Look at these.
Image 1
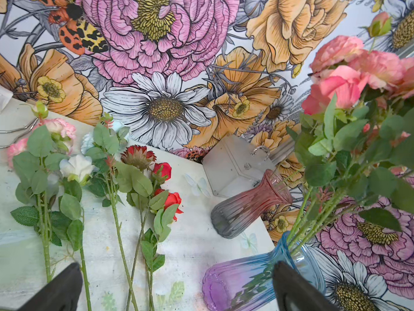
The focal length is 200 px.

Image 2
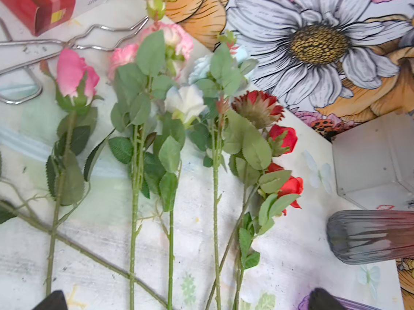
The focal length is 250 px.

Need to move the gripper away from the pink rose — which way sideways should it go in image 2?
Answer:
right
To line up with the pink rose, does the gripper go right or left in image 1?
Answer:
right
